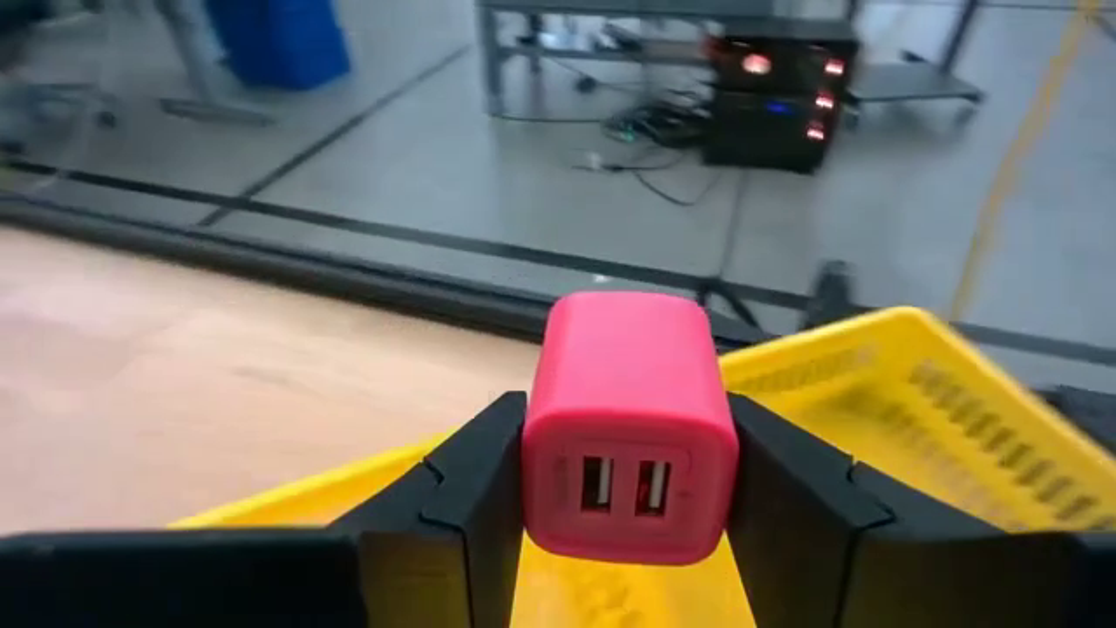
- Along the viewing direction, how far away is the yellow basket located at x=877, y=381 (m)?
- Approximately 0.242 meters
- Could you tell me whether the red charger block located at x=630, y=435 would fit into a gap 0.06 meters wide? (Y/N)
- Y
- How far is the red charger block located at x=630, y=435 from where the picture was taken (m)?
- Approximately 0.080 meters
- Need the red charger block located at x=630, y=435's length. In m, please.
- Approximately 0.048 meters
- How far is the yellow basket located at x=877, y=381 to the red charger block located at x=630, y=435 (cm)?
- Approximately 20.6 centimeters
